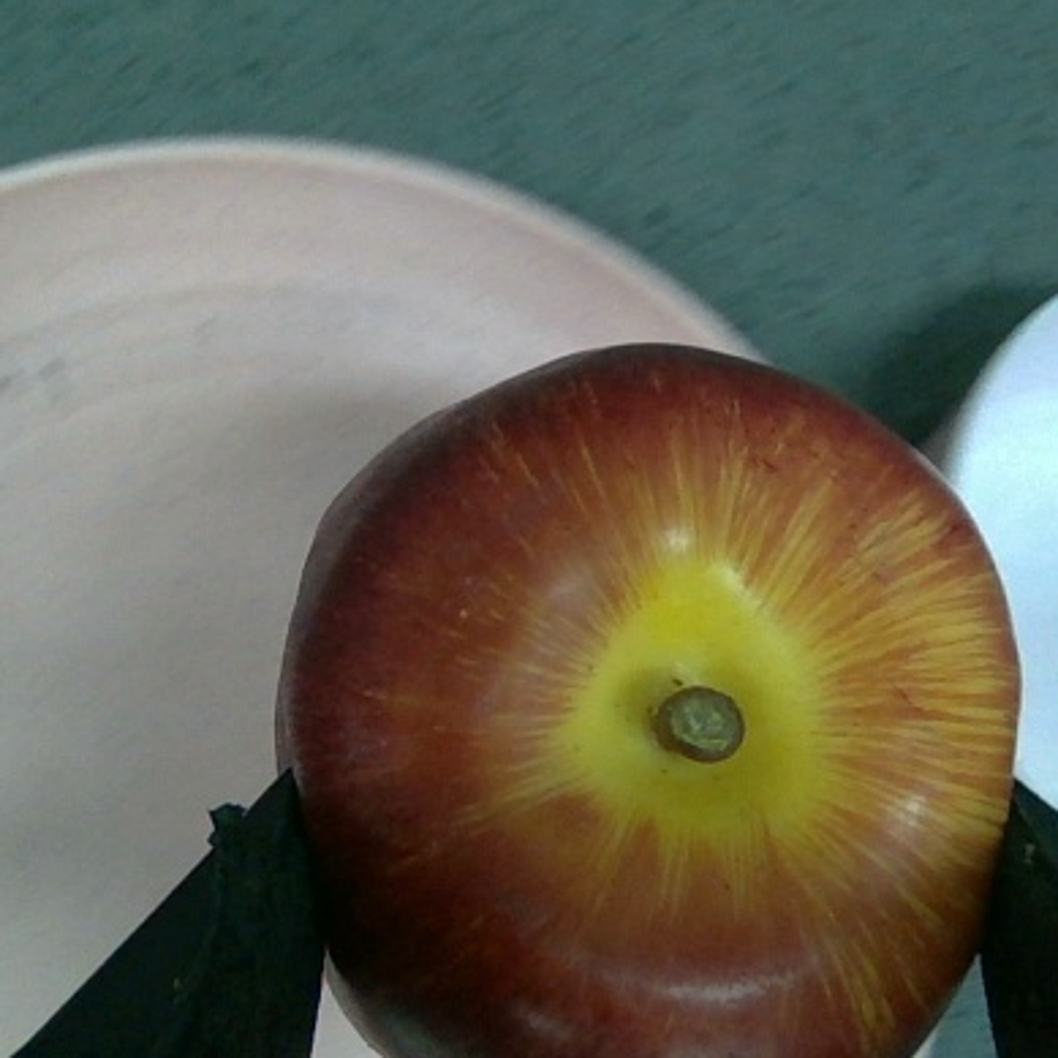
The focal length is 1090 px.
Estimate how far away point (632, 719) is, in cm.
8.9
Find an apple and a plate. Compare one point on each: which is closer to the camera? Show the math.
Apple: at (651, 675), depth ≈ 9.0 cm
Plate: at (9, 461), depth ≈ 18.3 cm
Depths: 9.0 < 18.3
Closer: apple
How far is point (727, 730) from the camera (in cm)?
8.8
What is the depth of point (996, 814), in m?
0.09
